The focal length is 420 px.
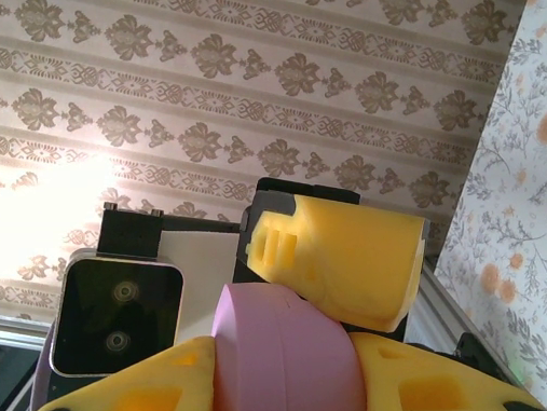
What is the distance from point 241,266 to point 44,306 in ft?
2.545

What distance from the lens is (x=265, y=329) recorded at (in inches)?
3.07

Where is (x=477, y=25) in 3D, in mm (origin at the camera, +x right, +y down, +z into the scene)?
(325, -287, 653)

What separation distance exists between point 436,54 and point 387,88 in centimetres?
9.3

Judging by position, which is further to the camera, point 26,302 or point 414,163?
point 26,302

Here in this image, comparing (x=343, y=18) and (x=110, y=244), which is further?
(x=343, y=18)

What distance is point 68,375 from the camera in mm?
144

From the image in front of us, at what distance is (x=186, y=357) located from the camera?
0.082m

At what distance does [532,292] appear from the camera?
1.530ft

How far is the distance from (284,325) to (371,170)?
0.674 meters

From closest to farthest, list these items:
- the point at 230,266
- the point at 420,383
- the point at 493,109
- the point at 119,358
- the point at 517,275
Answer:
the point at 420,383 → the point at 119,358 → the point at 230,266 → the point at 517,275 → the point at 493,109

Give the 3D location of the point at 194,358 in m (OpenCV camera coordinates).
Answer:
(-0.015, 0.029, 0.082)

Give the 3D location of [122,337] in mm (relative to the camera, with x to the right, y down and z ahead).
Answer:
(-53, 46, 150)

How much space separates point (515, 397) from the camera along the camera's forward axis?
6.4 cm

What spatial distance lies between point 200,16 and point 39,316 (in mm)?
627

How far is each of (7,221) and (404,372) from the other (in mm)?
839

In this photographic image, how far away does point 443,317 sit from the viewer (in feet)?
2.117

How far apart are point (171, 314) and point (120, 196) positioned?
0.627m

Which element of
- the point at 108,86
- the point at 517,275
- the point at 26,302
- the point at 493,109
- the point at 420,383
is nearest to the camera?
the point at 420,383

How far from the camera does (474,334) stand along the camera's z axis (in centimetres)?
55.7

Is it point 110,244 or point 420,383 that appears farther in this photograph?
point 110,244

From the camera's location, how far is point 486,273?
55.9 centimetres

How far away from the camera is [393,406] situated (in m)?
0.066
